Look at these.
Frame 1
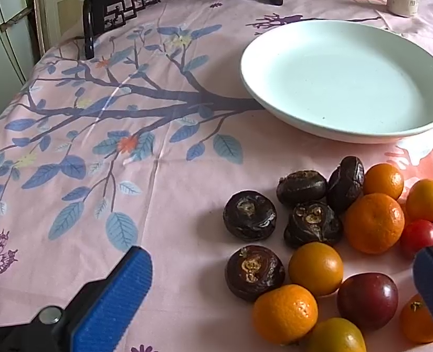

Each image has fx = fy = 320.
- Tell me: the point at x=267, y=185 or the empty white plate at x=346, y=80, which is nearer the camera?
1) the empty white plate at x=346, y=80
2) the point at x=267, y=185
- 2
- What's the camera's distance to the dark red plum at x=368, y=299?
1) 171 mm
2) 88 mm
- 1
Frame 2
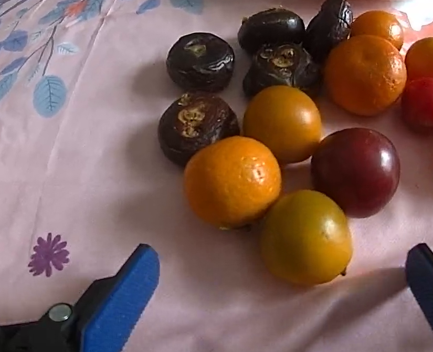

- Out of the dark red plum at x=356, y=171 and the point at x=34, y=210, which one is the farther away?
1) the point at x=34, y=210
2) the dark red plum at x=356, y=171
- 1
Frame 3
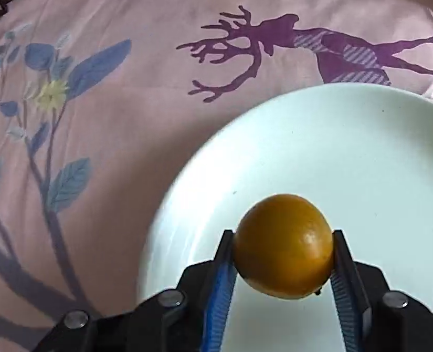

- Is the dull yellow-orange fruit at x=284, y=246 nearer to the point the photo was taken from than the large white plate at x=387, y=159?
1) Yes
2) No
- 1
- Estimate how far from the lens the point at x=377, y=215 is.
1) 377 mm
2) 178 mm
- 2
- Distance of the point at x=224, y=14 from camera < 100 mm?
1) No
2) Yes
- 1
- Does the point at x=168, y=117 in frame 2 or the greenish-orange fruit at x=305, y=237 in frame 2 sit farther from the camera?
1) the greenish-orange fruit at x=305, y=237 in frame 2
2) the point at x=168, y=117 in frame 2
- 2
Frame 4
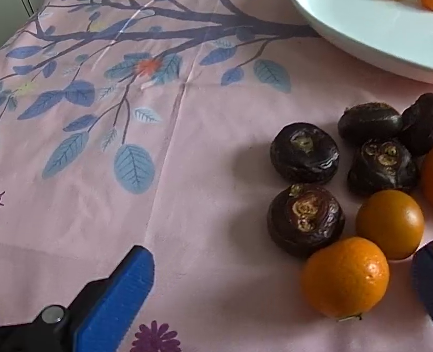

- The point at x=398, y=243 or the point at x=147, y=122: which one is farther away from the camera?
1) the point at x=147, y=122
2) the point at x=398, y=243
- 1
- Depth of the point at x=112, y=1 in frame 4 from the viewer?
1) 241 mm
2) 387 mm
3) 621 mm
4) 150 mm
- 2
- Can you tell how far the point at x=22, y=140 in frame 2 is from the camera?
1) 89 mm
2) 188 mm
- 2
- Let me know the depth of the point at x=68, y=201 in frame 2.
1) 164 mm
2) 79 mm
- 1
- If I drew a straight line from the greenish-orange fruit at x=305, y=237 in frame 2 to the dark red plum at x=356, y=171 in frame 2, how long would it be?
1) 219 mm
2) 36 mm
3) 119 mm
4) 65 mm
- 2
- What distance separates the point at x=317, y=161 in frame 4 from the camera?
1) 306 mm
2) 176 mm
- 2
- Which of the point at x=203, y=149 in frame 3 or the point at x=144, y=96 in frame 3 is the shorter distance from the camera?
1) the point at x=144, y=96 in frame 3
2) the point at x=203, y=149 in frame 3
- 2
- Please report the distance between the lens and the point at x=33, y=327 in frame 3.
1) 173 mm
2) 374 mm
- 1
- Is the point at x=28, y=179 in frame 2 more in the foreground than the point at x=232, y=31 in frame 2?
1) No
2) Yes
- 2
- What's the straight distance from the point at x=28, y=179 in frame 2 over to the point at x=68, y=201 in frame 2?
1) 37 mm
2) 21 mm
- 1
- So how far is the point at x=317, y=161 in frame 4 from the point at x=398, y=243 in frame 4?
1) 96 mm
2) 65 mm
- 2
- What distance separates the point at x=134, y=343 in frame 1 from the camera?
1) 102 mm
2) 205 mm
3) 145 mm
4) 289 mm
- 2
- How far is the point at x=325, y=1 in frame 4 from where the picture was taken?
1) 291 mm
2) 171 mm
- 1
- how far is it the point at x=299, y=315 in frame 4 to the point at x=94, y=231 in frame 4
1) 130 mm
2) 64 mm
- 1
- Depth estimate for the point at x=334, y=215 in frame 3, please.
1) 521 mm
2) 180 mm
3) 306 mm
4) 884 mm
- 2
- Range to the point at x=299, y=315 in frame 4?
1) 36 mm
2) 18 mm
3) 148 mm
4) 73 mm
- 3
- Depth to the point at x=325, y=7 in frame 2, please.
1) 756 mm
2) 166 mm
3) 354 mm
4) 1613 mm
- 2
